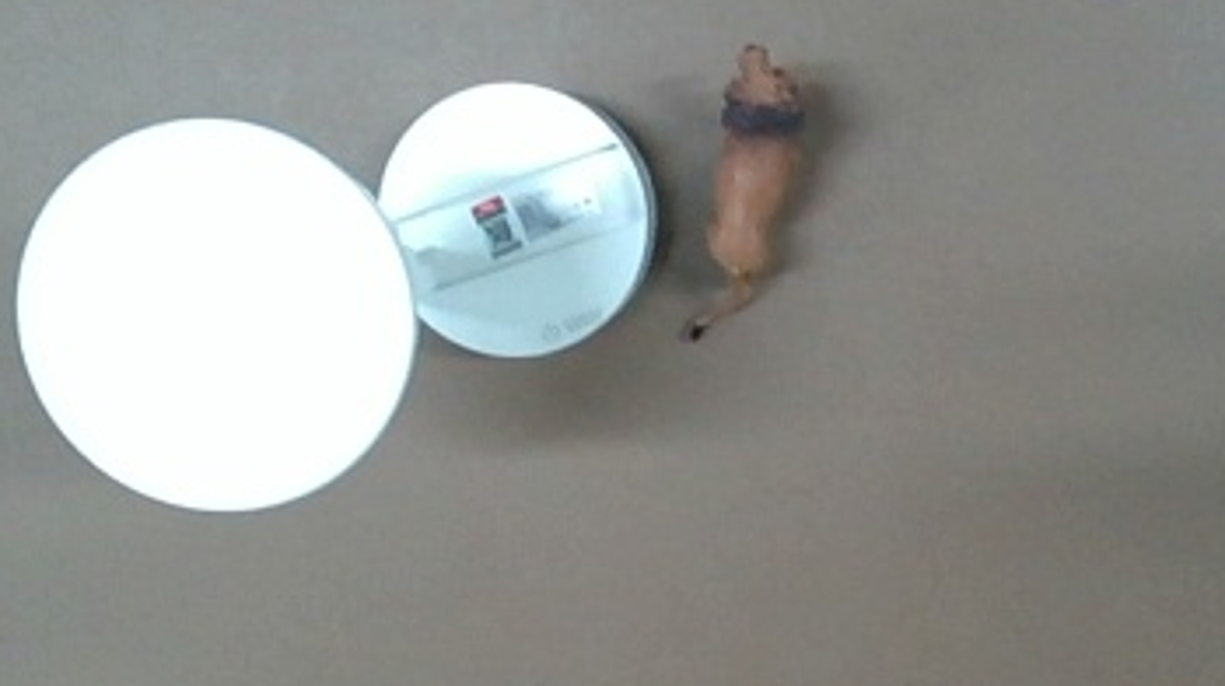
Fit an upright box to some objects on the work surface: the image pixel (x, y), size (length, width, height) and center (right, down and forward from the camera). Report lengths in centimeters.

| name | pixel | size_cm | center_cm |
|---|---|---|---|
| brown lion figurine | [764, 113] | [12.4, 3.2, 7.4] | [5.6, -5.7, 56.8] |

